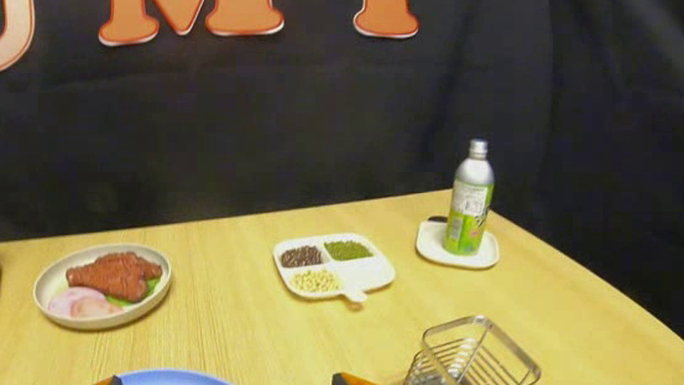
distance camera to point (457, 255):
60.6 centimetres
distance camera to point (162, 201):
76.4 centimetres
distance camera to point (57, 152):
65.5 centimetres
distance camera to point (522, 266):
59.3 centimetres
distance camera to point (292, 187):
85.0 centimetres
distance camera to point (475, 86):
91.0 centimetres
